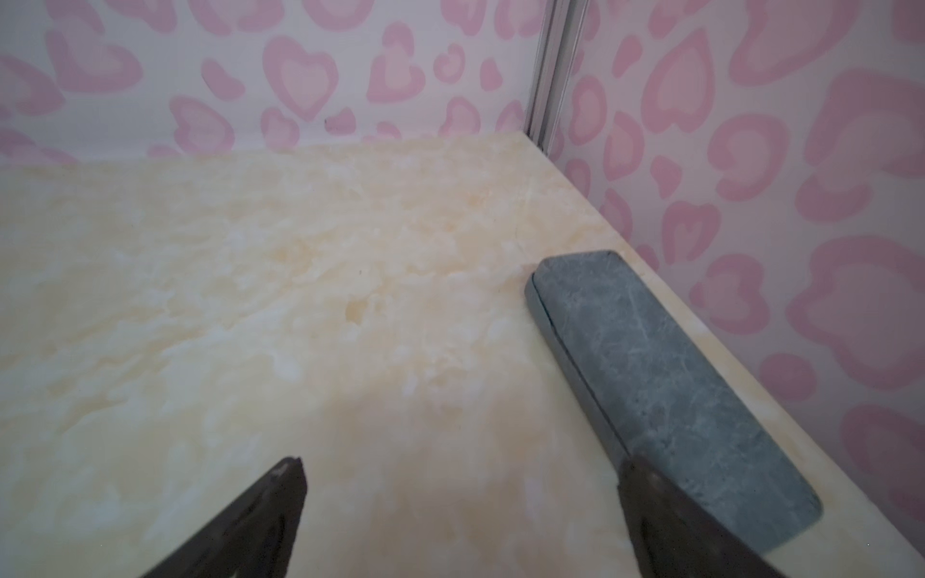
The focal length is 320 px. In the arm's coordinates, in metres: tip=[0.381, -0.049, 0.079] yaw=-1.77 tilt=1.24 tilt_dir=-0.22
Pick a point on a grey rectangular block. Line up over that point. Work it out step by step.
Grey rectangular block: at (665, 374)
Where the gripper would land: (449, 529)
Offset right in the picture ≈ 0.109 m
Offset up in the picture ≈ 0.056 m
Picture right, in the arm's axes = (cos(yaw), sin(yaw)) = (cos(-1.77), sin(-1.77)) = (-0.198, -0.980)
Picture up, in the arm's axes = (-sin(yaw), cos(yaw)) = (0.980, -0.198)
Move = offset right · picture right + offset up · picture up = 0.109 · (-0.198, -0.980) + 0.056 · (0.980, -0.198) = (0.033, -0.118) m
New position = tip + move = (0.381, -0.049) + (0.033, -0.118) = (0.414, -0.167) m
Length of the move = √(0.033² + (-0.118)²) = 0.123 m
Lined up before moving (within 0.02 m)? 0.123 ≥ 0.02, so no
